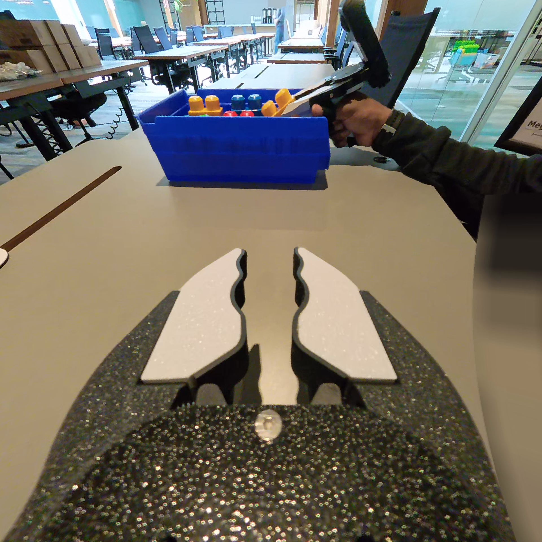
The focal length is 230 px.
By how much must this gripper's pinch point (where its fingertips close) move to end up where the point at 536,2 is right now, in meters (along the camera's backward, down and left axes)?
(-1.533, -1.969, -1.958)

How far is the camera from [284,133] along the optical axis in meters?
0.331

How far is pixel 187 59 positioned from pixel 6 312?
15.189 feet

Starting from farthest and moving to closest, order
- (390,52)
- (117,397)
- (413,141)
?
(390,52) → (413,141) → (117,397)

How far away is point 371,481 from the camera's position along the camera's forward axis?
0.042 metres

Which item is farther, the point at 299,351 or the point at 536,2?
the point at 536,2

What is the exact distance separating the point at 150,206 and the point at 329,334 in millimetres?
369

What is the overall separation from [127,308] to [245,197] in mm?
237

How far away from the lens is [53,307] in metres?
0.228

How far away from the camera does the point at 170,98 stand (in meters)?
0.418

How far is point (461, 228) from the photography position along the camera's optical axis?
30.7 cm

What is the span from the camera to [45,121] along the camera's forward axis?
1769 millimetres

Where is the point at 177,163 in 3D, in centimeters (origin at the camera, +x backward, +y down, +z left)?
(-38.2, -18.1, 15.7)

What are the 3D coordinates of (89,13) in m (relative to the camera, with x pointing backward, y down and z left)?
(-4.610, -5.228, 3.677)

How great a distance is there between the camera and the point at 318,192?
0.379 meters

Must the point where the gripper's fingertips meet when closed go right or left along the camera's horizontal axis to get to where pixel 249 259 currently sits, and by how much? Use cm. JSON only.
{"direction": "left", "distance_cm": 2.5}

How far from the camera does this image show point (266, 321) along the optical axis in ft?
0.701

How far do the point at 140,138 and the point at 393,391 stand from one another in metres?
0.737

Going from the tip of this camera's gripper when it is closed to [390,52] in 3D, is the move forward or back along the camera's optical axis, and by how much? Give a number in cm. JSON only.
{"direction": "forward", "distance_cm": 65.5}

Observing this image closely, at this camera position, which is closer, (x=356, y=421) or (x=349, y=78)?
(x=356, y=421)

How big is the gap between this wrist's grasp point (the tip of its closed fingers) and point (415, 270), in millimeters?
197

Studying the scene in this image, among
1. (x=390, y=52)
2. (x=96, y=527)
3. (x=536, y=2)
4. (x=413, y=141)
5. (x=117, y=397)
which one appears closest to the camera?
(x=96, y=527)

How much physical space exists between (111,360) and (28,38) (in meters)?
2.837

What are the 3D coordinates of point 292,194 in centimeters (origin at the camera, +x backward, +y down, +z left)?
(-37.6, -12.7, -3.5)

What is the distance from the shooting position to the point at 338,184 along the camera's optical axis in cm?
39.7

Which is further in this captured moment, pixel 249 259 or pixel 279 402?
pixel 249 259

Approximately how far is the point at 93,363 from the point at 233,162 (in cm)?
32.6
